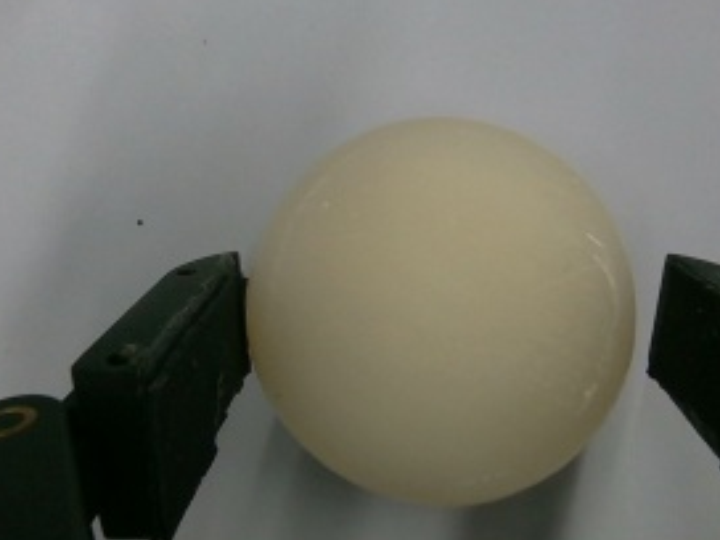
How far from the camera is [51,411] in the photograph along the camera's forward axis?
6.7 centimetres

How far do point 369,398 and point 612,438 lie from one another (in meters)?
0.07

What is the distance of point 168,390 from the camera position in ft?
0.23

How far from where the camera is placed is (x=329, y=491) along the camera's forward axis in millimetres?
120

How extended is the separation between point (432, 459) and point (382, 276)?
0.03m

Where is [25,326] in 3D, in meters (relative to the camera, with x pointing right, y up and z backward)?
(-0.072, -0.012, -0.128)

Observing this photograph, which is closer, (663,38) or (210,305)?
(210,305)

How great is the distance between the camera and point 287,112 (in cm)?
13.2

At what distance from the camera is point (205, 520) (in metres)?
0.12

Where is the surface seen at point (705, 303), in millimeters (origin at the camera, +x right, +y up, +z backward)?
(51, -5, -80)

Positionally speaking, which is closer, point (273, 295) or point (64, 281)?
point (273, 295)

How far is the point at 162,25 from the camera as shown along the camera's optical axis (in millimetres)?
138

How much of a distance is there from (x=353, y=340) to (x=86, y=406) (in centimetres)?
3.2

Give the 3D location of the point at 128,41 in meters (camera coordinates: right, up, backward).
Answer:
(-0.055, 0.054, -0.137)

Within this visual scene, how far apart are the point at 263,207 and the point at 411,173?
5.8cm

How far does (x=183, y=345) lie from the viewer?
0.241 feet

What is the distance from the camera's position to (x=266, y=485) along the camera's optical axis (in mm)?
120

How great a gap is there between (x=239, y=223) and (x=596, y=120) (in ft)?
0.28

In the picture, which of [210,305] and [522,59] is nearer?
[210,305]

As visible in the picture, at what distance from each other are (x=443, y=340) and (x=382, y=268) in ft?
0.04

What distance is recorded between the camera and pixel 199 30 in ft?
0.45
